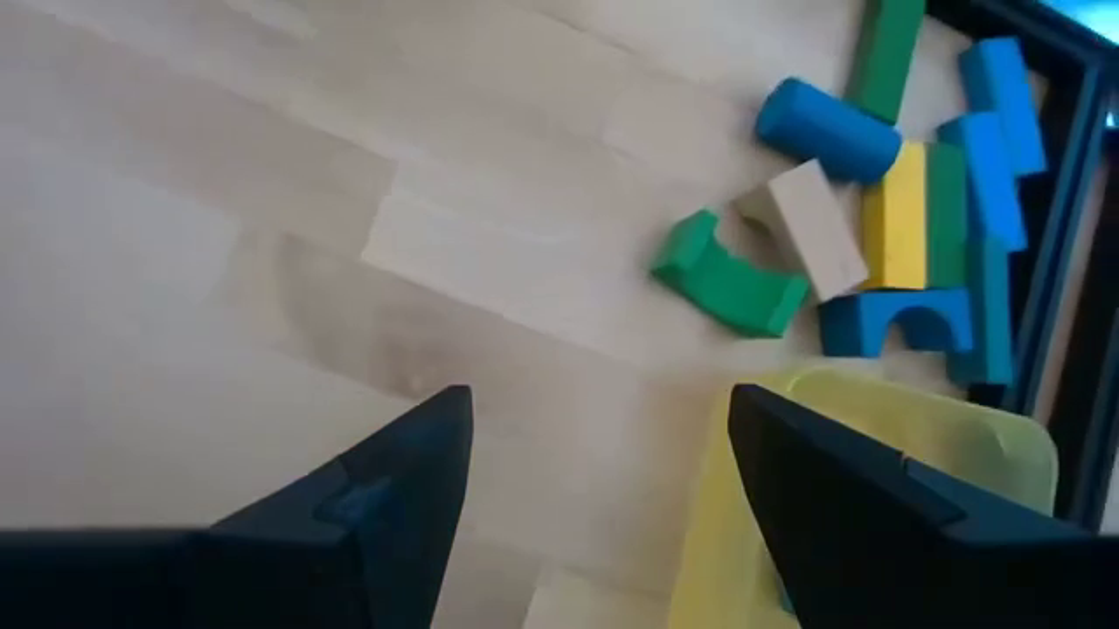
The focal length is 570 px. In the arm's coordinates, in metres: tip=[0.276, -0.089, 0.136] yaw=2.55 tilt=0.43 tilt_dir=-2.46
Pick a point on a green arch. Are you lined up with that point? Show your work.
Green arch: at (726, 278)
Where the gripper would land: (537, 369)
Offset right in the picture ≈ 0.084 m
Offset up in the picture ≈ 0.041 m
Picture right, in the arm's axes = (cos(yaw), sin(yaw)) = (cos(2.55), sin(2.55)) = (-0.830, 0.558)
Picture up, in the arm's axes = (-sin(yaw), cos(yaw)) = (-0.558, -0.830)
Move = offset right * picture right + offset up * picture up = 0.084 * (-0.830, 0.558) + 0.041 * (-0.558, -0.830) = (-0.093, 0.013) m
New position = tip + move = (0.276, -0.089) + (-0.093, 0.013) = (0.183, -0.076) m
Distance to move = sqrt((-0.093)^2 + 0.013^2) = 0.094 m
Lined up (within 0.02 m)? 0.094 >= 0.02, so no
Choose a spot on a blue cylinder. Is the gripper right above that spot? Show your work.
Blue cylinder: at (819, 128)
Where the gripper would land: (537, 369)
Offset right in the picture ≈ 0.131 m
Offset up in the picture ≈ 0.112 m
Picture right, in the arm's axes = (cos(yaw), sin(yaw)) = (cos(2.55), sin(2.55)) = (-0.830, 0.558)
Picture up, in the arm's axes = (-sin(yaw), cos(yaw)) = (-0.558, -0.830)
Move = offset right * picture right + offset up * picture up = 0.131 * (-0.830, 0.558) + 0.112 * (-0.558, -0.830) = (-0.171, -0.020) m
New position = tip + move = (0.276, -0.089) + (-0.171, -0.020) = (0.105, -0.109) m
Distance to move = sqrt((-0.171)^2 + (-0.020)^2) = 0.172 m
Lined up (within 0.02 m)? 0.172 >= 0.02, so no
